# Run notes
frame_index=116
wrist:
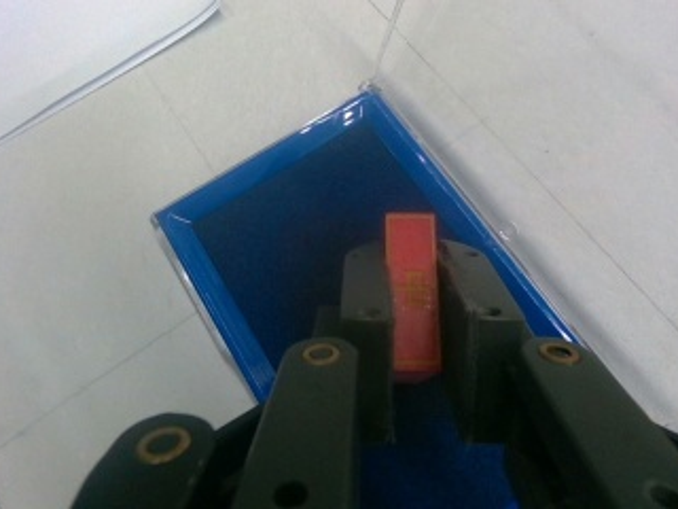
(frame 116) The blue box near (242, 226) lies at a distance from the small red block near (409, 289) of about 6.9 cm.
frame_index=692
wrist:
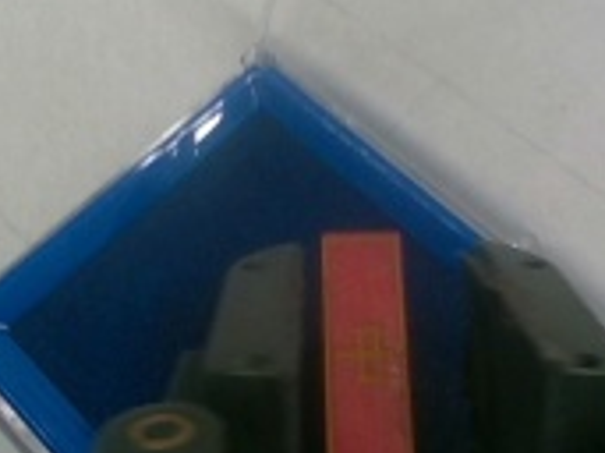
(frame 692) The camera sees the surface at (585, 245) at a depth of 16.0 cm.
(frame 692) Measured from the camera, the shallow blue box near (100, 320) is 14.1 cm away.
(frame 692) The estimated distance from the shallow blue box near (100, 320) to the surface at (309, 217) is 4.4 cm.
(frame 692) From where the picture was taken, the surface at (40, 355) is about 13.9 cm away.
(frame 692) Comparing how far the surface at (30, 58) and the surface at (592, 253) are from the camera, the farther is the surface at (30, 58).
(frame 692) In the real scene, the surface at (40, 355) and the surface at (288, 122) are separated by 6.6 cm, point to point.
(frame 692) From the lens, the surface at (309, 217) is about 14.9 cm away.
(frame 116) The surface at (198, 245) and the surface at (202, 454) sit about 9.5 cm from each other.
